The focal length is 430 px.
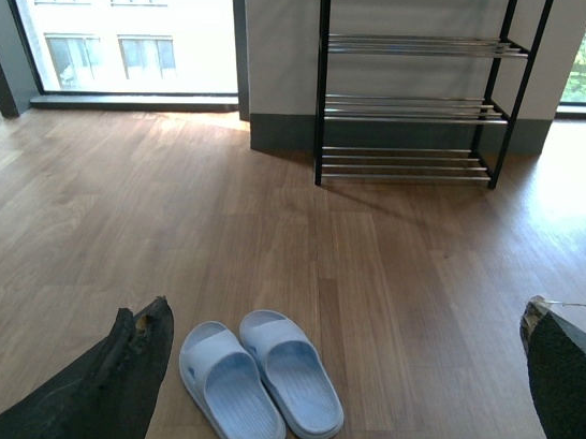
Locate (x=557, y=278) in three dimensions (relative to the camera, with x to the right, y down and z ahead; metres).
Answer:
(0.531, 0.119, 0.838)

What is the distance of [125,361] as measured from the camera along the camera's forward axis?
78mm

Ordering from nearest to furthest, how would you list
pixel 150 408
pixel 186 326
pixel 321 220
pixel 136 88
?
pixel 150 408 → pixel 186 326 → pixel 321 220 → pixel 136 88

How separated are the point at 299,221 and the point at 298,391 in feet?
1.55

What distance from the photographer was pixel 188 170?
4.176 feet

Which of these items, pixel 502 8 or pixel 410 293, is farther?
pixel 502 8

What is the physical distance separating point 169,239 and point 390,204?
21.56 inches

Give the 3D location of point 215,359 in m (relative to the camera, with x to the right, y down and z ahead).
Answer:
(-0.114, 0.205, 0.629)

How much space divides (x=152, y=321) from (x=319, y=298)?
0.73 m

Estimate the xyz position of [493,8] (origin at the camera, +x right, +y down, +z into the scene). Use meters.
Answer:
(0.527, -0.556, 1.108)

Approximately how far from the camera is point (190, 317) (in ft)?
2.51

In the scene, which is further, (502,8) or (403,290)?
(502,8)

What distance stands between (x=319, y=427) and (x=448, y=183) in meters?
0.83

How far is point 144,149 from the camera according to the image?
140.5 centimetres

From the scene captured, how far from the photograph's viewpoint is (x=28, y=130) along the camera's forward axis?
5.120ft

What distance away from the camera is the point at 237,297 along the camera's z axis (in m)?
0.81

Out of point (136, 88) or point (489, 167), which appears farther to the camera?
point (136, 88)

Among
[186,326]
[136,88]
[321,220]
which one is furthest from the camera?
[136,88]

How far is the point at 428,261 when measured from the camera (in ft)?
2.92

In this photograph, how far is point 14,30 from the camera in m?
1.54

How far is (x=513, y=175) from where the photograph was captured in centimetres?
122.9

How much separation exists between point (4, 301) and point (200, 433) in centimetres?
48.0
